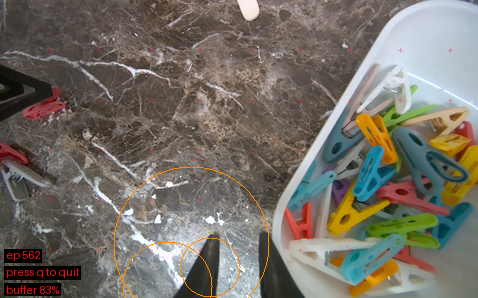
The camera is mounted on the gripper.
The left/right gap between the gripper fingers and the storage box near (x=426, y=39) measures 171mm to the right.
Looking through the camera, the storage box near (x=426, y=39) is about 153mm away.
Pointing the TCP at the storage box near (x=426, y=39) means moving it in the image up.
